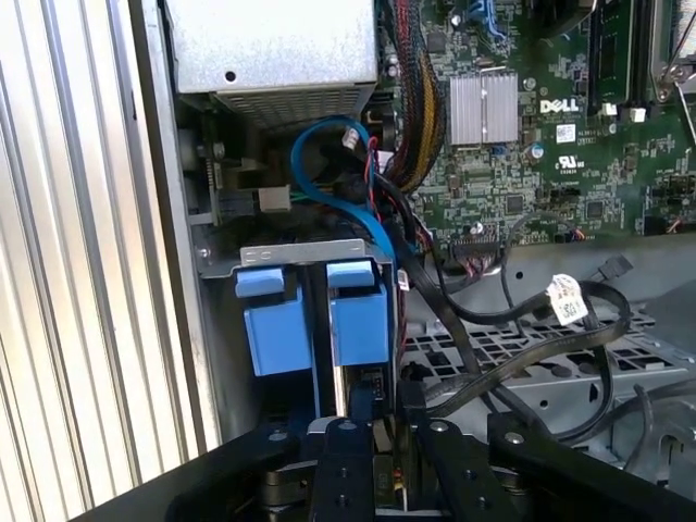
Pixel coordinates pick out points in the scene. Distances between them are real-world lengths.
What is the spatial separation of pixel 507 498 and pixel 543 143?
0.856 feet

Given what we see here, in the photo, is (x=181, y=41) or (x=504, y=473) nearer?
(x=504, y=473)

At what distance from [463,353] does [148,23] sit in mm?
193

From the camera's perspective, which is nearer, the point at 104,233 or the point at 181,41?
the point at 181,41

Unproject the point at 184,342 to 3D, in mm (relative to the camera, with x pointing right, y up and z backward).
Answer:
(-55, -26, -144)

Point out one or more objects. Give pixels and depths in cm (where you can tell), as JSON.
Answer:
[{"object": "disk", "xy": [359, 315], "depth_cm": 15.8}, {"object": "blue cable", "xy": [317, 195]}]

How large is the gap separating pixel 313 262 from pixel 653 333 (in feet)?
0.820

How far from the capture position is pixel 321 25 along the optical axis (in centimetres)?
13.0

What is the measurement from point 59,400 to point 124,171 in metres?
0.179

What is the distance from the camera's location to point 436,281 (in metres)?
0.302

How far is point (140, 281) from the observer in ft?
1.008

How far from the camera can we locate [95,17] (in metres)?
0.274

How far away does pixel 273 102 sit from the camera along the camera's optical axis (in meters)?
0.152

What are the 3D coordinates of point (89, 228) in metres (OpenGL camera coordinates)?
(-0.181, 0.026, -0.297)

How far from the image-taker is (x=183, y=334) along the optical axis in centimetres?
14.3

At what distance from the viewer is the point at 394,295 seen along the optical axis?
0.162 meters

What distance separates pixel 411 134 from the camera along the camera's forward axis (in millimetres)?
208

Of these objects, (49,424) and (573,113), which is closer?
(573,113)
